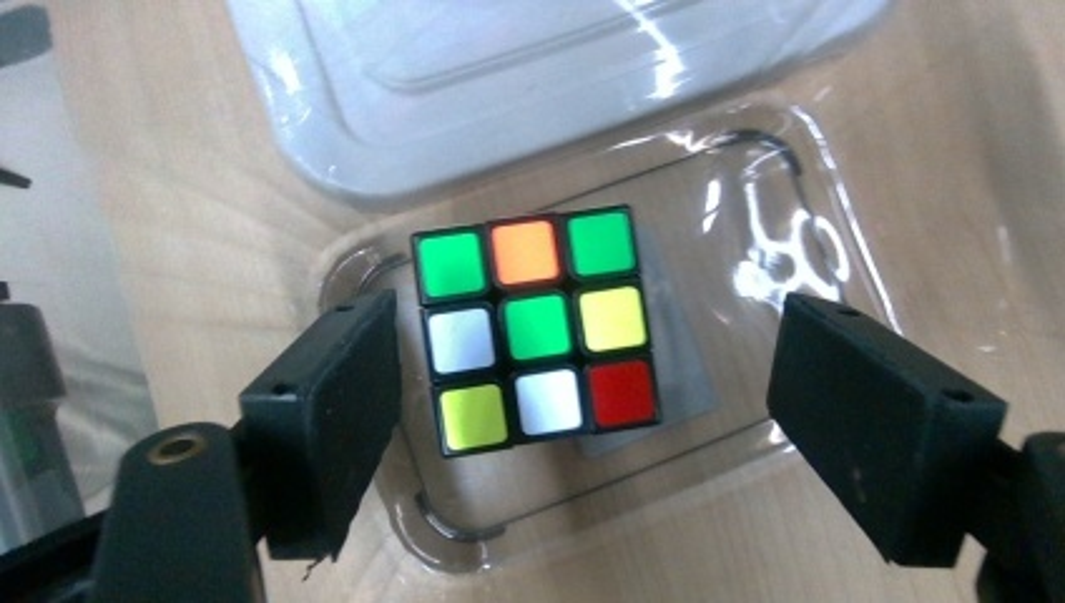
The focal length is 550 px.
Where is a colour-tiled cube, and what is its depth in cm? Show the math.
Position in the image: (531, 287)
Endpoints: (519, 220), (552, 439)
Span in pixels = sqrt((552 - 519)^2 + (439 - 220)^2) = 221 px
Actual span ≈ 5.4 cm
Depth = focal length * actual span / span in pixels = 550 * 5.4 / 221 = 13.4 cm
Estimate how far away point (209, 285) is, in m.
0.192
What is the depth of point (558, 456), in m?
0.194
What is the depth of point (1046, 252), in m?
0.206
